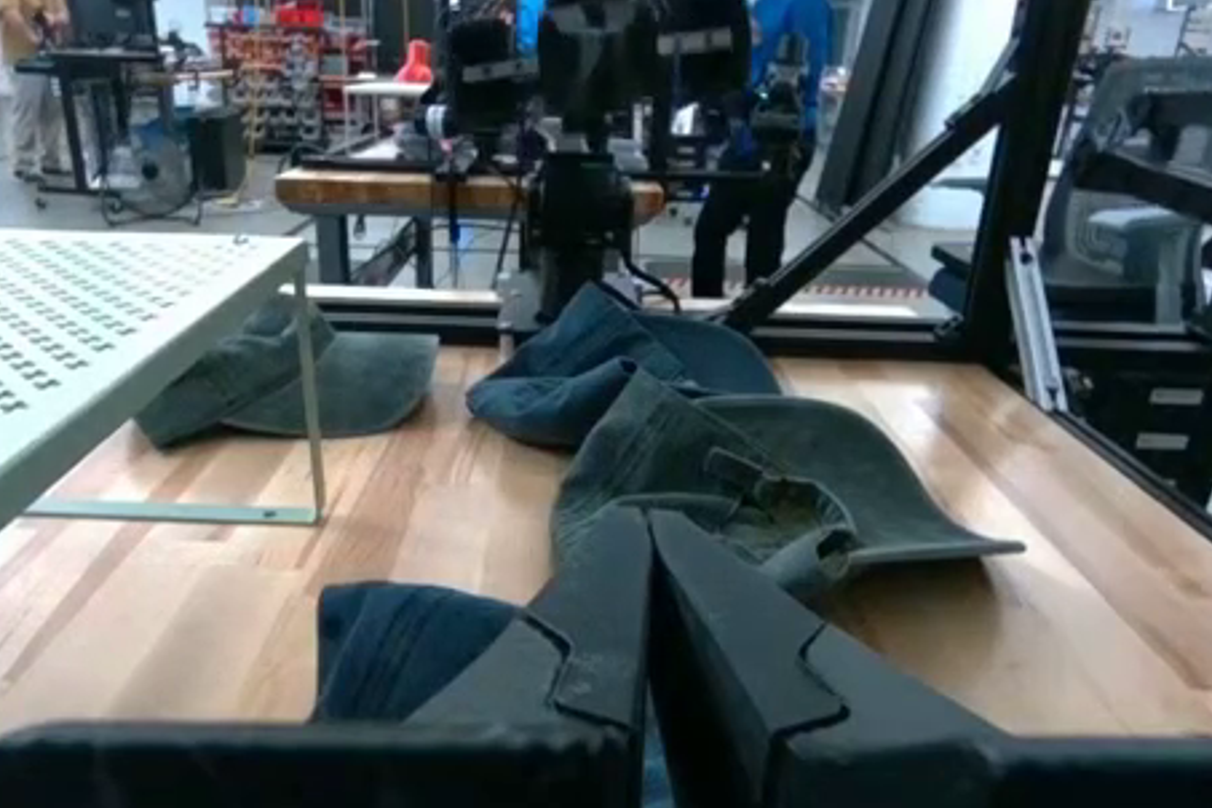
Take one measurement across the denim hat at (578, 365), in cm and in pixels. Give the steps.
Real size ~ 20.8 cm
Edge pixels: (467, 395), (723, 327)
Size in pixels = sqrt((723 - 467)**2 + (395 - 327)**2) = 265 px
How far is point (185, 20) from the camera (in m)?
4.344
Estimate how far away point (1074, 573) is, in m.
0.481
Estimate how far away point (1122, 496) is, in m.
0.567
